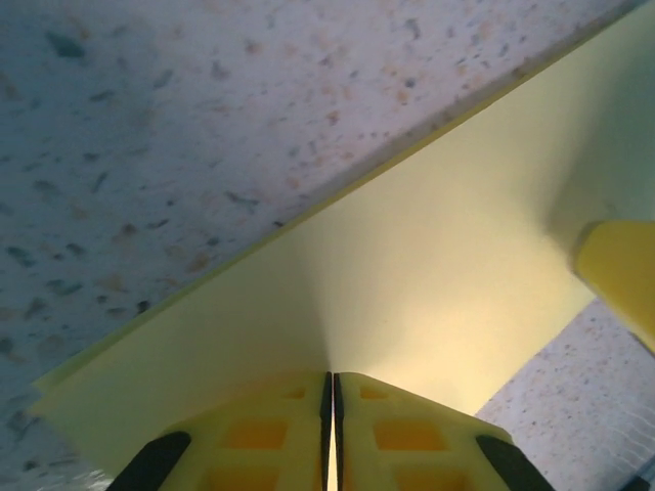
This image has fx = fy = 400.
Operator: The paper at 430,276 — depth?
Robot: 4.1 inches.
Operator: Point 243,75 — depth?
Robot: 2.7 inches.
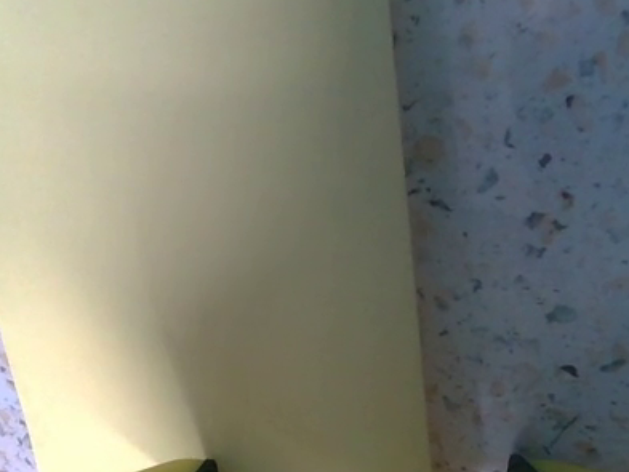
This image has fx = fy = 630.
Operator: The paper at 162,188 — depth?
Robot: 4.0 inches.
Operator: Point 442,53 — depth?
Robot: 3.2 inches.
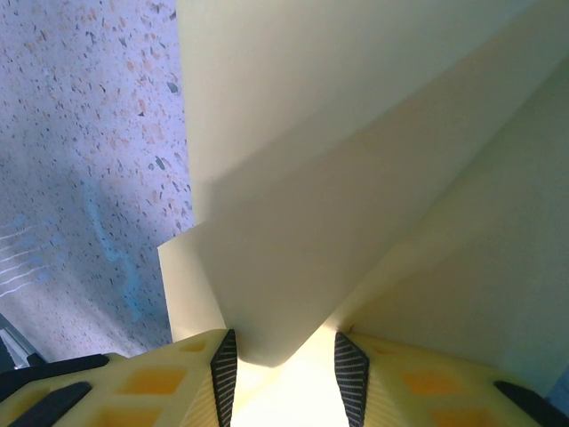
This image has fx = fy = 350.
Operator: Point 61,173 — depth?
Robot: 6.6 inches.
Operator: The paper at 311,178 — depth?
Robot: 3.0 inches.
